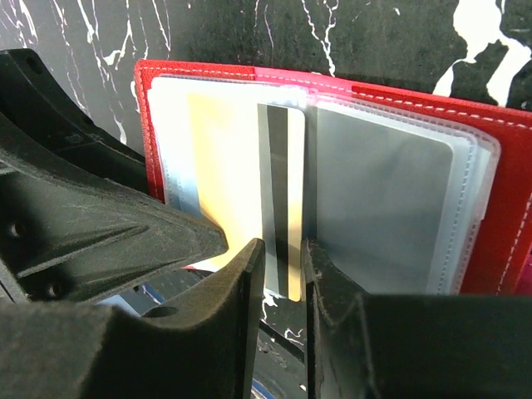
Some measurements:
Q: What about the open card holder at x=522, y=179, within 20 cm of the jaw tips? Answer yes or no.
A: yes
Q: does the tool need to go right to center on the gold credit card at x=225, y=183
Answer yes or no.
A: no
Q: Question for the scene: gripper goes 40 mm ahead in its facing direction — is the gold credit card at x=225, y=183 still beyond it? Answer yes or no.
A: no
